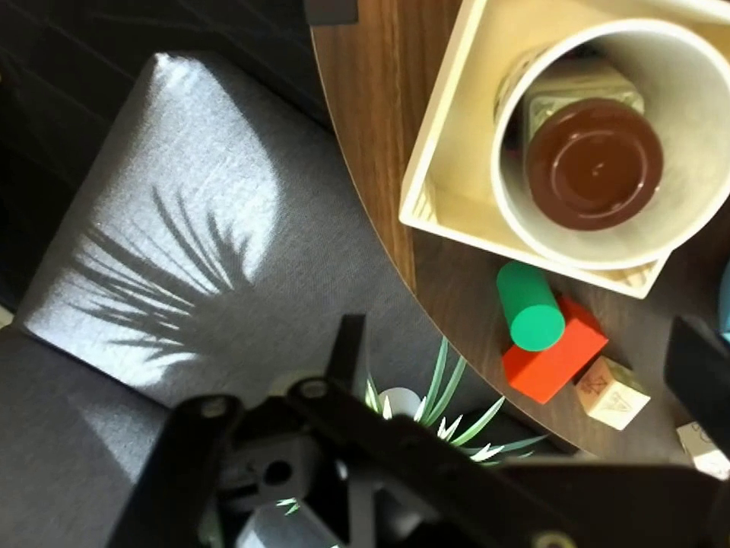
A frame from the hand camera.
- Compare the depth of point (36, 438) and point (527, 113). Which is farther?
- point (36, 438)
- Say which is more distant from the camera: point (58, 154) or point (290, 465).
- point (58, 154)
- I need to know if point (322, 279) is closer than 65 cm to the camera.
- no
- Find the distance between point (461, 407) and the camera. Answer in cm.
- 107.2 cm
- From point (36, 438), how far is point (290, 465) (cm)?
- 117.9 cm
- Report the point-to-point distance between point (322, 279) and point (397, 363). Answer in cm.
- 23.6 cm
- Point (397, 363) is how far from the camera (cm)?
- 113.1 cm
